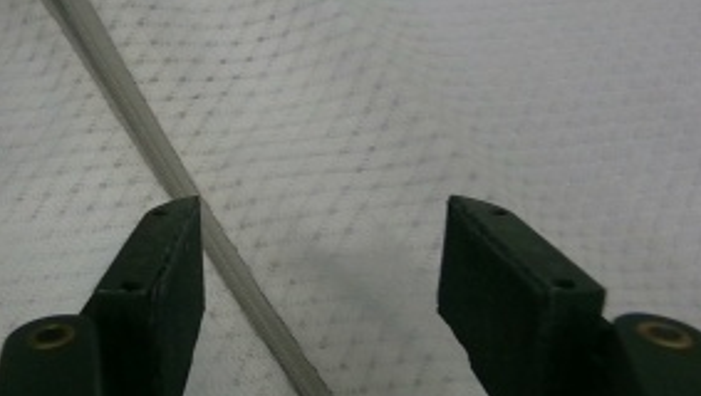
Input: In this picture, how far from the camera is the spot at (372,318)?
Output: 14cm
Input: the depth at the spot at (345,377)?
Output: 13cm
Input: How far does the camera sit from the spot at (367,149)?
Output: 15cm
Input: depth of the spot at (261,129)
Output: 15cm
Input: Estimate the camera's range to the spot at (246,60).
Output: 16cm
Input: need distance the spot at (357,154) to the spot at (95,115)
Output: 8cm
